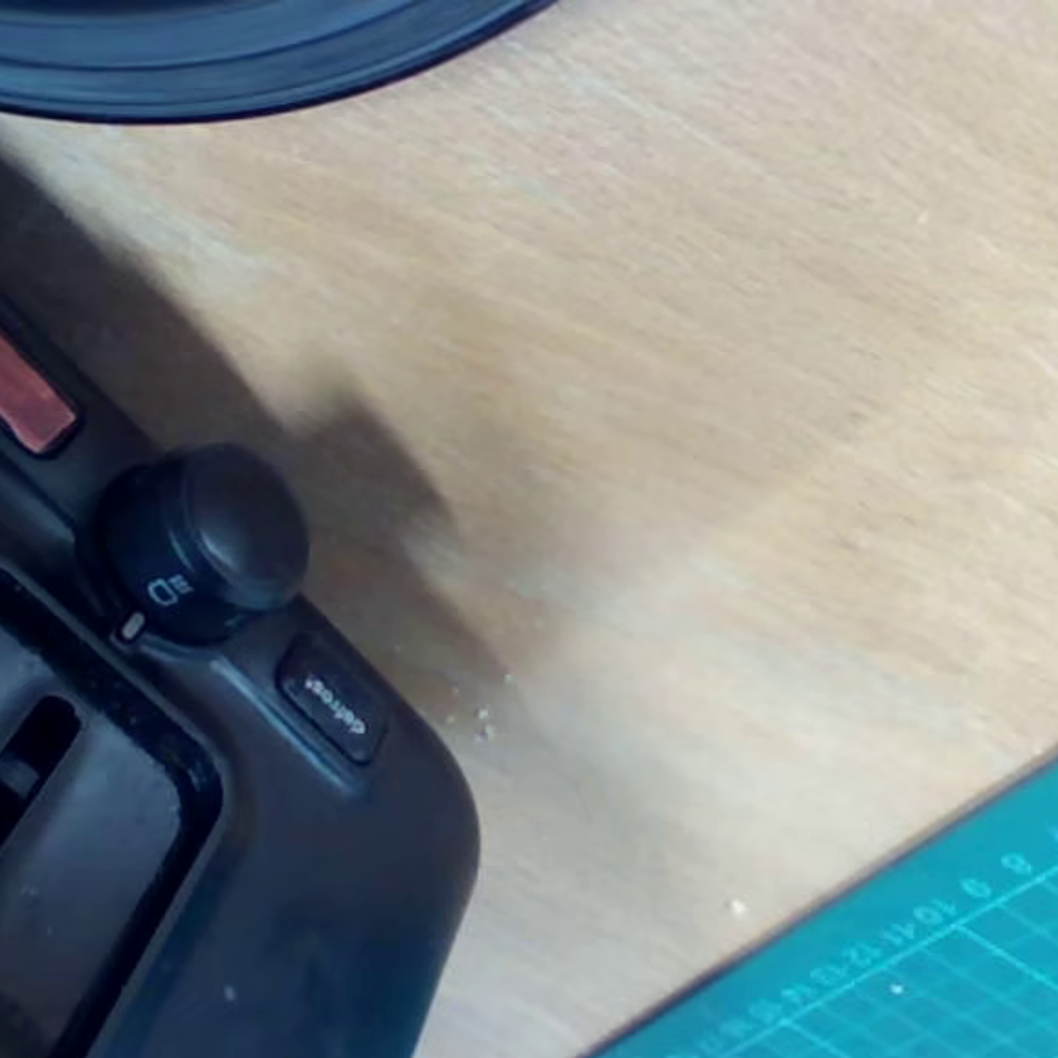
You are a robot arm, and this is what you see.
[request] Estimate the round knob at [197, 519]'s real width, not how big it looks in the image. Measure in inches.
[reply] 1.5 inches
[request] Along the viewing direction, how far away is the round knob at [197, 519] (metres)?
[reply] 0.267 metres
